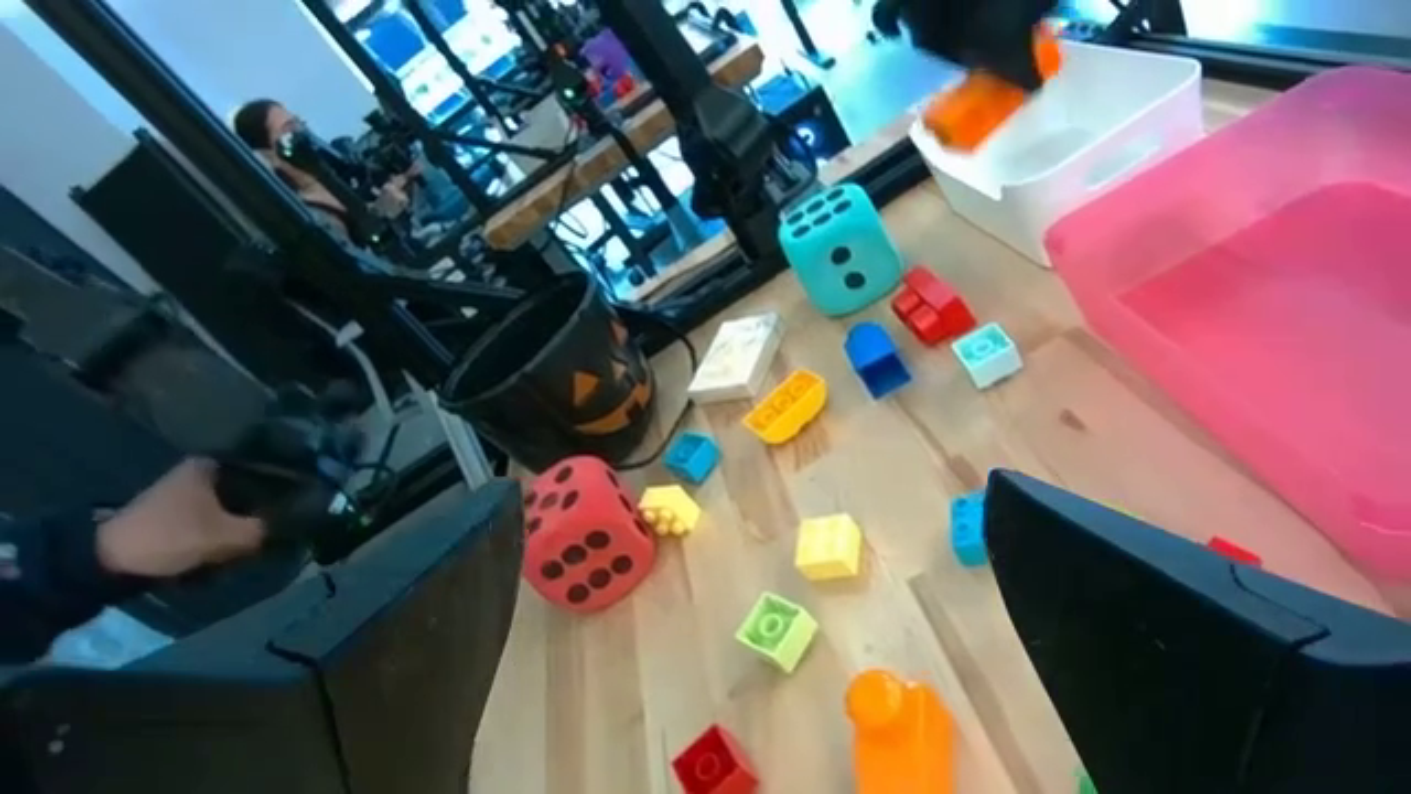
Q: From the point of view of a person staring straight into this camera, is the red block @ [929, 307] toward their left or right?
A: Left
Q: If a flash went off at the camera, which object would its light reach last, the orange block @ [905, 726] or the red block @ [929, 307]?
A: The red block
